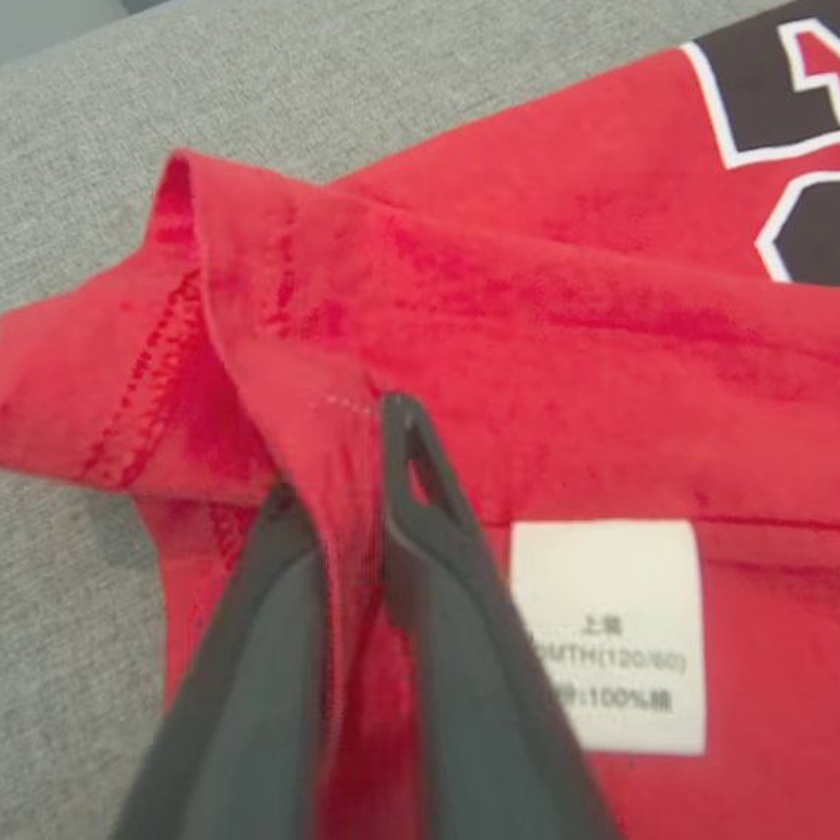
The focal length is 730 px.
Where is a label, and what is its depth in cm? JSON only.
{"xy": [608, 634], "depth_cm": 9.8}
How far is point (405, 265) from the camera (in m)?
0.127
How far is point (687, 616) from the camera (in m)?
0.098
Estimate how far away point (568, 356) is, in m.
0.124
